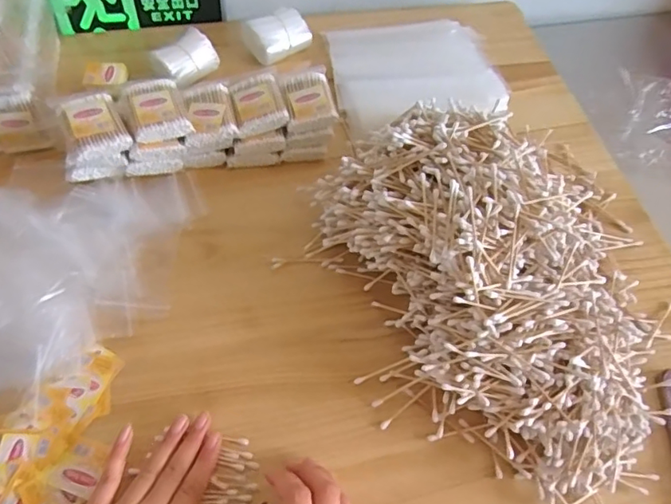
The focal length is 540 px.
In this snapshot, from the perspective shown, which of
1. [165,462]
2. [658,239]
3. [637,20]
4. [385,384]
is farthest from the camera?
[637,20]

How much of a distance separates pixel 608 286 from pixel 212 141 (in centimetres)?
43.2

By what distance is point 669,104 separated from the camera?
0.794m

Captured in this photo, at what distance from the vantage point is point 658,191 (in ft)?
2.447

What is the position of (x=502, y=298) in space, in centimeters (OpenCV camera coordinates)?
(13.5, 3.8, 43.9)

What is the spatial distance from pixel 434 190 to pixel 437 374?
0.523 feet

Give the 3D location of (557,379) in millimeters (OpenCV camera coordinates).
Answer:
(179, 103, 438)

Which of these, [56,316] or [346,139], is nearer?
[56,316]

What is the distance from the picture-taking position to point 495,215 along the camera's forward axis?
450 millimetres

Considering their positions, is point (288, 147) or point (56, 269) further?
point (288, 147)

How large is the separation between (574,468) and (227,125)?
452mm

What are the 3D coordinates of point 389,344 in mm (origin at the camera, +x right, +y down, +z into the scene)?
(50, 86, 508)

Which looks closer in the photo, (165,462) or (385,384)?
(165,462)

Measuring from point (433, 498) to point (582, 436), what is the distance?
129 millimetres

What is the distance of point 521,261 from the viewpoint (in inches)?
18.02

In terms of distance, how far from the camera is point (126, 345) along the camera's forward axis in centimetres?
49.6

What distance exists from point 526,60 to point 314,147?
1.140ft

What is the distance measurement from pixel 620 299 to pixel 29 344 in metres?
0.550

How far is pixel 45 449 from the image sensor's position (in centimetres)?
44.1

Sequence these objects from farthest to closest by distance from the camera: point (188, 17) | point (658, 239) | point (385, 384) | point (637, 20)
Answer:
point (637, 20) → point (188, 17) → point (658, 239) → point (385, 384)

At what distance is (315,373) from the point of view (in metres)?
0.497

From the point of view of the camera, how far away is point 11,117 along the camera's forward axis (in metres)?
0.568

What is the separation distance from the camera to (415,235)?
47.9 centimetres
